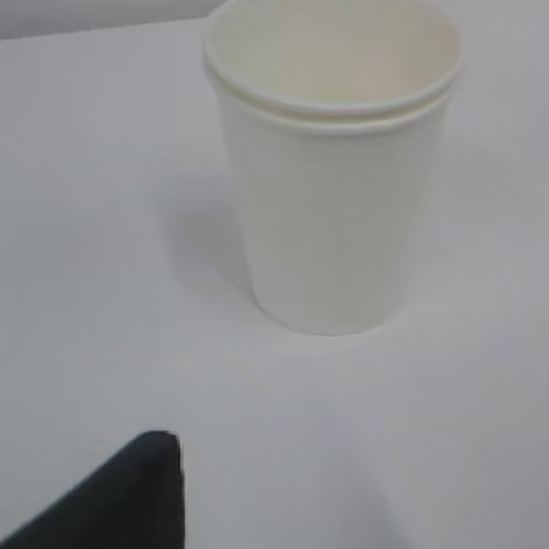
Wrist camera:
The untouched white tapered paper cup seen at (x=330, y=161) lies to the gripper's left.
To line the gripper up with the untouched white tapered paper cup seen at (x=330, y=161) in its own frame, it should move 1.6 cm to the left and 2.9 cm up.
